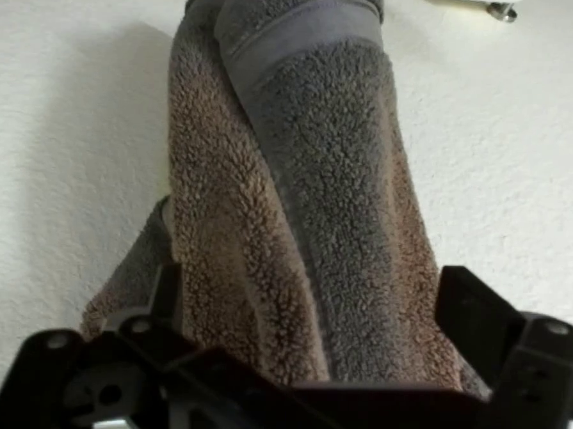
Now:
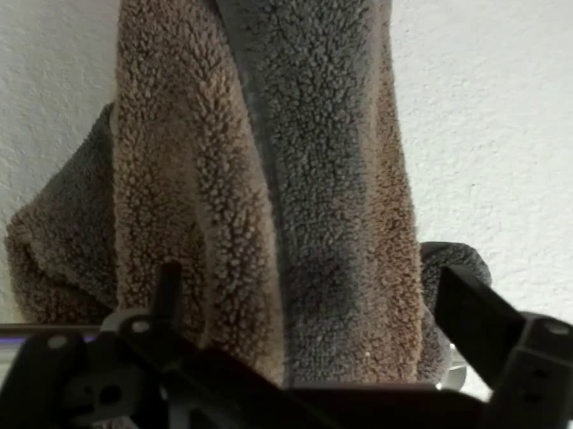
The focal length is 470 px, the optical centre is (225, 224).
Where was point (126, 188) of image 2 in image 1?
[186, 275]
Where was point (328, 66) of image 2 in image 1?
[345, 160]
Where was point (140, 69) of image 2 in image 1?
[190, 176]
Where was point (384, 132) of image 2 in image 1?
[402, 205]
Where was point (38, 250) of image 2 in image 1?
hidden
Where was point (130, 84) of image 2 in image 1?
[182, 189]
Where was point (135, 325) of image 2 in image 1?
on the gripper
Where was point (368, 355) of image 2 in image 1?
hidden
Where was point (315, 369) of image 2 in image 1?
hidden
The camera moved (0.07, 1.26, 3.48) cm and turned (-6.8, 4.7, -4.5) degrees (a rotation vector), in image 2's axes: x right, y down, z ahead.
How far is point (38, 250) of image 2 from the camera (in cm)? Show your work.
In image 1: hidden, so can't triangulate
Depth by eye ≈ 22.6 cm
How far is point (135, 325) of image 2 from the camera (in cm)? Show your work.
In image 1: it moves with the camera, so can't triangulate
Depth by eye ≈ 11.5 cm
